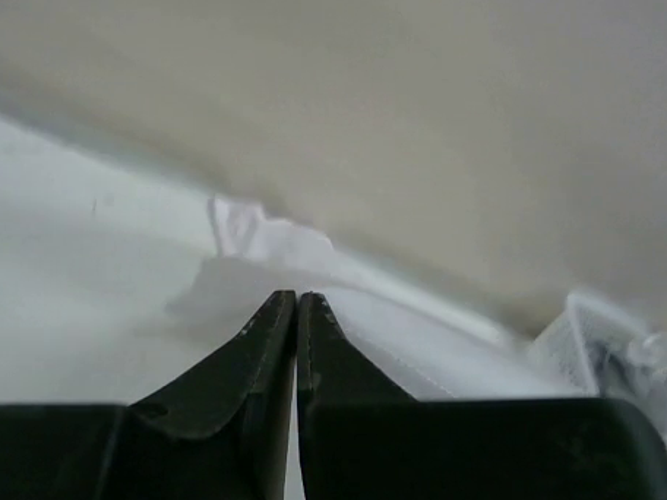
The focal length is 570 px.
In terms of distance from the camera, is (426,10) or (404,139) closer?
(426,10)

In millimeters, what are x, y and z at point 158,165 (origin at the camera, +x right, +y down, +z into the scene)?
(-195, -94, 626)

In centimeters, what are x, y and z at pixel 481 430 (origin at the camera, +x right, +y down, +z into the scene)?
(0.9, 1.1, 3.4)

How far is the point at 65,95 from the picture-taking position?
569mm

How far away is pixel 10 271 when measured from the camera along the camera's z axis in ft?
1.571

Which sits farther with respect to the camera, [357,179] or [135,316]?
[357,179]

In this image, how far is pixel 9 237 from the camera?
1.613 ft

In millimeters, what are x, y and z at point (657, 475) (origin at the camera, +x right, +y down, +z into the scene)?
(18, 12, 32)

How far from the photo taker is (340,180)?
656 mm

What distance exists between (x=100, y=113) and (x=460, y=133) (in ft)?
1.233

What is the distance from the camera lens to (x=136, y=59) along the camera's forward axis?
20.83 inches

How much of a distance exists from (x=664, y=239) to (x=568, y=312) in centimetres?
15.5

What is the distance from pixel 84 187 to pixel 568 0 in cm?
47.2

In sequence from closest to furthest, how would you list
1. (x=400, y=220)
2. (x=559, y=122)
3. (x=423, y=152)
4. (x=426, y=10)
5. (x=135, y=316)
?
(x=426, y=10) → (x=135, y=316) → (x=559, y=122) → (x=423, y=152) → (x=400, y=220)

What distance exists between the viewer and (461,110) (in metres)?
0.564

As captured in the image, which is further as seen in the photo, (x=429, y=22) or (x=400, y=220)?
(x=400, y=220)

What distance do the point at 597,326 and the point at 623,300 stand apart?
0.175 feet

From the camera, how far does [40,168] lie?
54.2 centimetres

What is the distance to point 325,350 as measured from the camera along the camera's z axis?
103 mm

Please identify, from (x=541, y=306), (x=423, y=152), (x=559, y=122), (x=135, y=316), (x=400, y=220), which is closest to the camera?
(x=135, y=316)

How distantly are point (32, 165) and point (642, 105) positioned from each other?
590 mm

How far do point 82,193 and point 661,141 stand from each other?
1.923ft

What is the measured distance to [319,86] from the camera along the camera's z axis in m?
0.548
